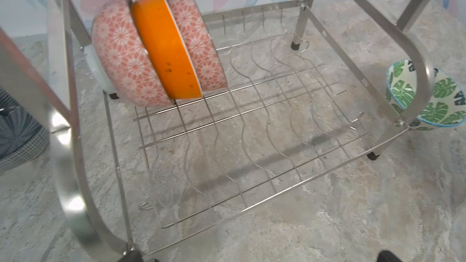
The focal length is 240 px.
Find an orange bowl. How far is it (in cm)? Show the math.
Location: (156, 26)
Endpoints: (148, 53), (182, 39)
Apparent size = sqrt((182 - 148)^2 + (53 - 39)^2) = 37 px
Physical size: about 3.4 cm
Distance from the camera = focal length * physical size / apparent size = 240 * 3.4 / 37 = 22.1 cm
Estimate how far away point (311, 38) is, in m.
0.478
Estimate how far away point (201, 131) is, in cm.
33.6
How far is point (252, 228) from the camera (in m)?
0.280
